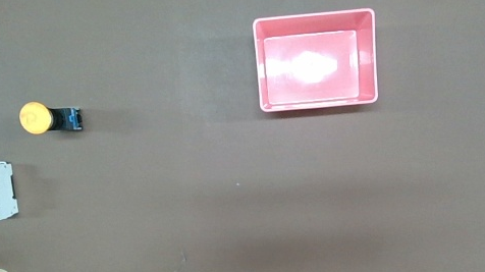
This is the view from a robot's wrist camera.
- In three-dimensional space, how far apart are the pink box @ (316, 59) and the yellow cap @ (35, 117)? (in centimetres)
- 36.8 cm
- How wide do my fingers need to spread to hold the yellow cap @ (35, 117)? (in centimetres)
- 4.0 cm
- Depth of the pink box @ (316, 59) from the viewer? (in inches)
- 21.2 in
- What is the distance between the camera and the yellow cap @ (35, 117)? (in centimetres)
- 48.2 cm
